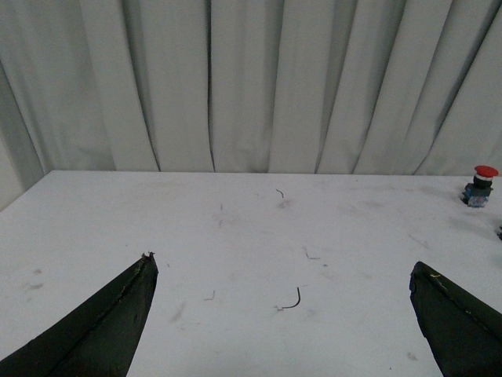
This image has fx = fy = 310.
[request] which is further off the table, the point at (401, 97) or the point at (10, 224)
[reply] The point at (401, 97) is higher.
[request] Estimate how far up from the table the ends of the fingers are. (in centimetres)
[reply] The drop is 26.0 centimeters.
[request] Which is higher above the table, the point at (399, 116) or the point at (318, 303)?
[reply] The point at (399, 116) is higher.
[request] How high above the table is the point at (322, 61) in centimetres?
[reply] It's 24.5 centimeters up.
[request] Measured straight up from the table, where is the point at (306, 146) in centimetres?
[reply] It's 7.5 centimeters up.
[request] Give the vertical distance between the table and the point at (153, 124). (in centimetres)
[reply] It's 11.7 centimeters up.
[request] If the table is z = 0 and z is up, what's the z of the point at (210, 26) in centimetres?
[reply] Its height is 29.6 centimeters.
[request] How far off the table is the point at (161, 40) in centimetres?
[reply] Its height is 27.4 centimeters.
